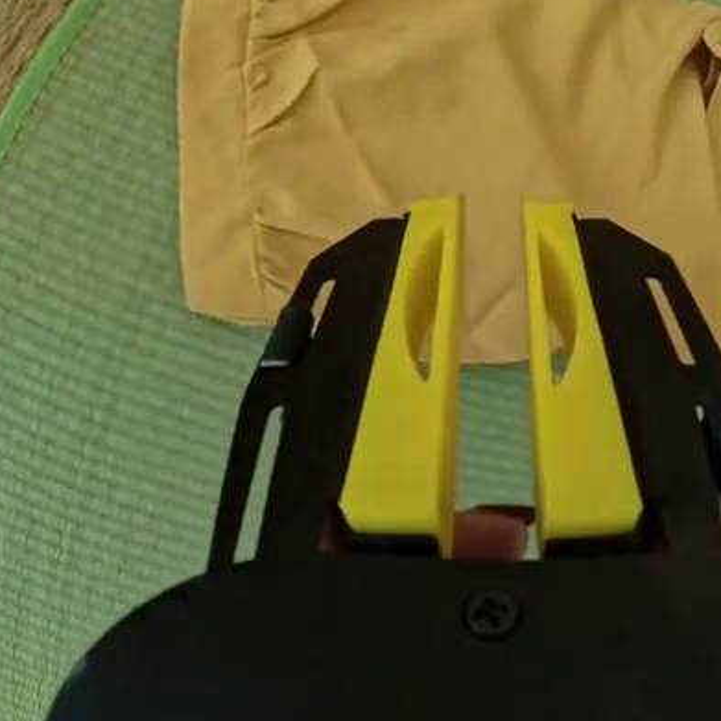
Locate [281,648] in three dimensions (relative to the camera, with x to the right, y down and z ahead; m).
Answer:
(-0.010, 0.033, 0.056)

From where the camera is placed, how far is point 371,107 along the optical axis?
0.774 ft

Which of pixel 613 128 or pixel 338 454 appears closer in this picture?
pixel 338 454

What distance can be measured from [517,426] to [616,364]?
18.3cm

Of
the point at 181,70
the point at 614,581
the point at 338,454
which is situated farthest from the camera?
the point at 181,70

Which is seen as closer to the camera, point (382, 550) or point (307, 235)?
point (382, 550)

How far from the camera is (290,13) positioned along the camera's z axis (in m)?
0.22

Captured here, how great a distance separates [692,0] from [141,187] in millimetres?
414

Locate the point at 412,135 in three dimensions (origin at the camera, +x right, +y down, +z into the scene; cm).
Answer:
(2.3, -11.1, 24.1)

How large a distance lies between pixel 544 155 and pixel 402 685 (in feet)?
0.86

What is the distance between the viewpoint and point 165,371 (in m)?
0.23

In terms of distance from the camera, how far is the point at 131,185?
0.731 feet

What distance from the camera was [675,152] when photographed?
27.4 centimetres

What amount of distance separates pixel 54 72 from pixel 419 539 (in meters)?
0.27

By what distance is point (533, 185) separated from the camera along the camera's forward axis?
0.25m

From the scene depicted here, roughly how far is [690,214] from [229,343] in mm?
284

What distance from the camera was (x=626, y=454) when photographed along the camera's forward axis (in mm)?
68

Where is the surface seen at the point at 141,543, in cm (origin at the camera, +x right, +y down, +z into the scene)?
(-10.1, 8.5, 23.0)

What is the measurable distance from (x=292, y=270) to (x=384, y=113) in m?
0.09

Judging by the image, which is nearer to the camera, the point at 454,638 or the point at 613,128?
the point at 454,638

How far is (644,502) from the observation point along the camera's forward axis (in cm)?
6.4

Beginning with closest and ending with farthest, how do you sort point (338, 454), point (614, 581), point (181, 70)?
point (614, 581) < point (338, 454) < point (181, 70)

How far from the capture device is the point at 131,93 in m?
0.22
